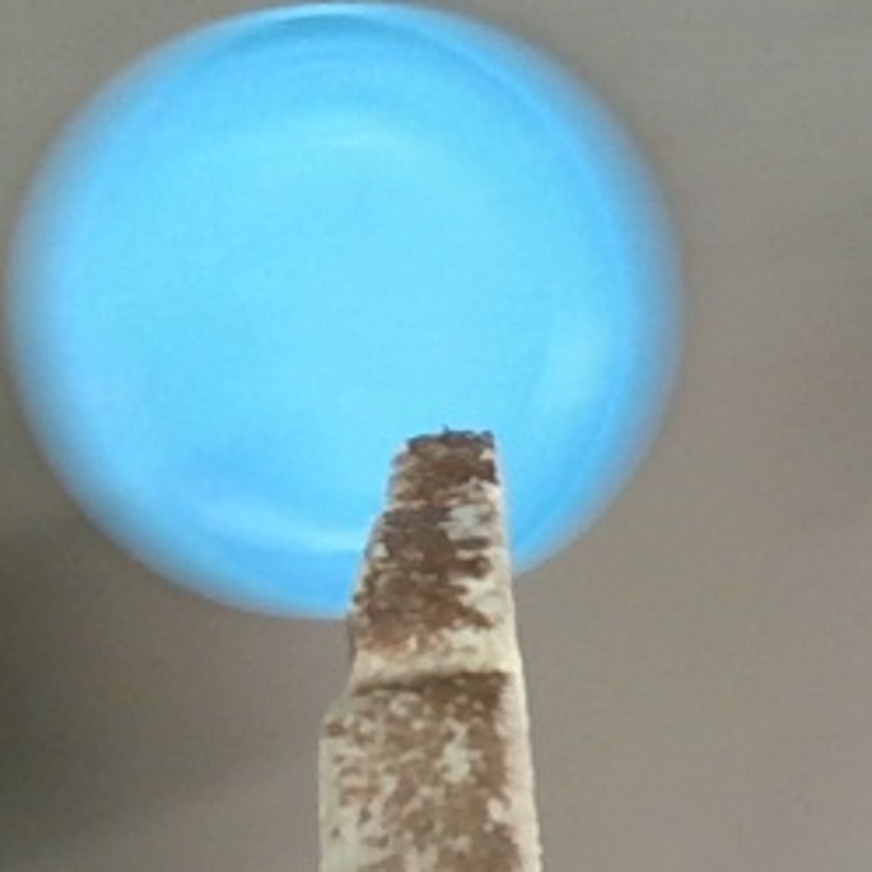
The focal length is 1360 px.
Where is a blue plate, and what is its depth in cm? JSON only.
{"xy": [334, 232], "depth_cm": 44.5}
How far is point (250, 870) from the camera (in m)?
0.547
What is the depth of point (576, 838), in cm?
57.4
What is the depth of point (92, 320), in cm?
43.1
